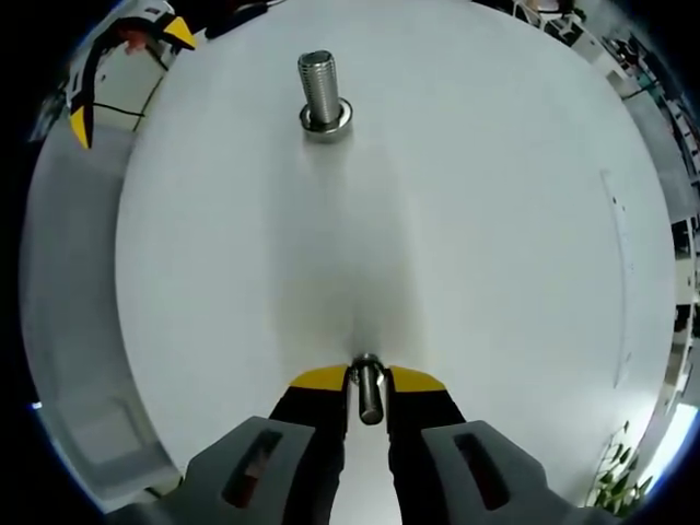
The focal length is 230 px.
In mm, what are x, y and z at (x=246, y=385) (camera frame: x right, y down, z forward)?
(-77, 81, 133)

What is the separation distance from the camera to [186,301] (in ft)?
0.450

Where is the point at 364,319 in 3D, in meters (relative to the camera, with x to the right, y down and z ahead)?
(0.004, 0.031, 0.136)

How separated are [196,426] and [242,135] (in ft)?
0.816

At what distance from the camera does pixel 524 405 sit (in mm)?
129

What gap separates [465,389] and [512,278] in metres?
0.084

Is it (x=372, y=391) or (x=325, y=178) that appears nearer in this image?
(x=372, y=391)

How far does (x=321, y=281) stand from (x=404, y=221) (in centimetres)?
6.2

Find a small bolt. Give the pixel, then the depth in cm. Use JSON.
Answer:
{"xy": [370, 403], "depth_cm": 8.5}

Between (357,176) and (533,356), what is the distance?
0.185 m

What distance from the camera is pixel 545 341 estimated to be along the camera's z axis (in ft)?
0.435

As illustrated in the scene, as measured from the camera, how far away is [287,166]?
0.469ft

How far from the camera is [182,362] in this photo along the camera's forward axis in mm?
134

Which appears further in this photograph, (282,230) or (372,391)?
(282,230)

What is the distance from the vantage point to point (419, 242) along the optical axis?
13.9 centimetres

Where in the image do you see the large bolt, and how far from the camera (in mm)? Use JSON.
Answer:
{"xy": [321, 90], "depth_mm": 97}

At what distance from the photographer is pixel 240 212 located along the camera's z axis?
14.1 centimetres

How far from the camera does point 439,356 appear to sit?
0.133 m
